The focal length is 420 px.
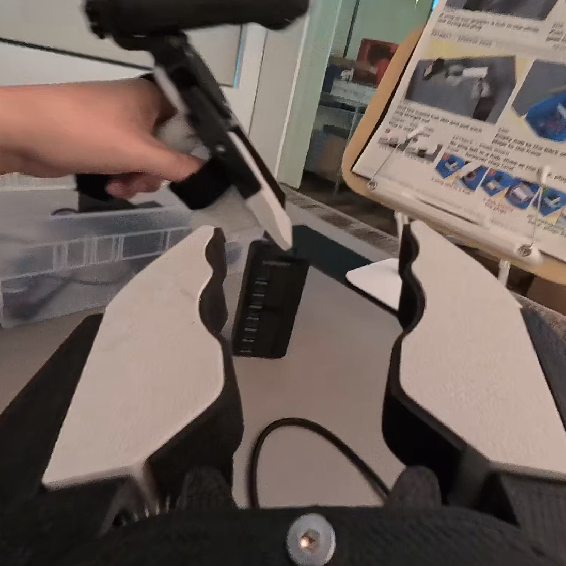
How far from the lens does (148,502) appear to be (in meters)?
0.070

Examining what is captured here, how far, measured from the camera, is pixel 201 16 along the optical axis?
229 mm

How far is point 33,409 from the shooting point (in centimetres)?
7.6

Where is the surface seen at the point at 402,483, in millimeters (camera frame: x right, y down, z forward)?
(18, 28, 61)

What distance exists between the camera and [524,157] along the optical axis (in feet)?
1.348

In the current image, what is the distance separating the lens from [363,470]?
306 mm

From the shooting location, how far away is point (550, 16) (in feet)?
1.312

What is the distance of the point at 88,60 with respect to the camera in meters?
2.607

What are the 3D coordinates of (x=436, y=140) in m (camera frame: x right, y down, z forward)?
(0.187, -0.174, 0.471)

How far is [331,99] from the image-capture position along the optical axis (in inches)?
147.34

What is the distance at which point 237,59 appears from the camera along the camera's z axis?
10.905 feet
